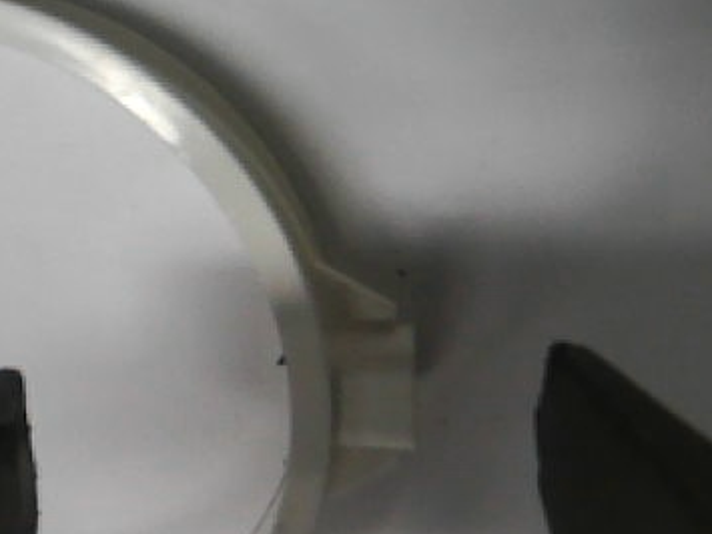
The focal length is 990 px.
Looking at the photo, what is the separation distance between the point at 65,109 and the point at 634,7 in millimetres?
87

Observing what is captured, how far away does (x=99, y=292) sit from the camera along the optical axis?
0.522 ft

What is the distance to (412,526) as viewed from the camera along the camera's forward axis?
0.17 m

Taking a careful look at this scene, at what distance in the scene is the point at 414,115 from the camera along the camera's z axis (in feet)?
0.49

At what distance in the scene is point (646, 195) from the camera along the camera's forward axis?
0.494 feet

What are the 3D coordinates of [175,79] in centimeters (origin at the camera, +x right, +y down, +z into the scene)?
(-2.6, -2.6, 13.7)

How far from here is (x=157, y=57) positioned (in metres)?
0.14

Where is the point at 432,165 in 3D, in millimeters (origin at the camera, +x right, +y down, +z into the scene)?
(12, -15, 151)

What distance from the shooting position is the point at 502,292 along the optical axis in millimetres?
156

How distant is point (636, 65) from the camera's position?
0.15 metres

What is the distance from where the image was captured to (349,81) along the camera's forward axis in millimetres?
148

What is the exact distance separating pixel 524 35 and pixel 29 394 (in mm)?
97

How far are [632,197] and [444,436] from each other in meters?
0.05

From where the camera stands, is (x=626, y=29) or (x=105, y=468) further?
(x=105, y=468)

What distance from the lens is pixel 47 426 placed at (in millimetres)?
165

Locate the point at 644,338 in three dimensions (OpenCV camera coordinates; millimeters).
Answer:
(43, 10, 156)

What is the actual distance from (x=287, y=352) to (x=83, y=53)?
0.05 meters

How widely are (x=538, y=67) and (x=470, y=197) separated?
0.072 feet
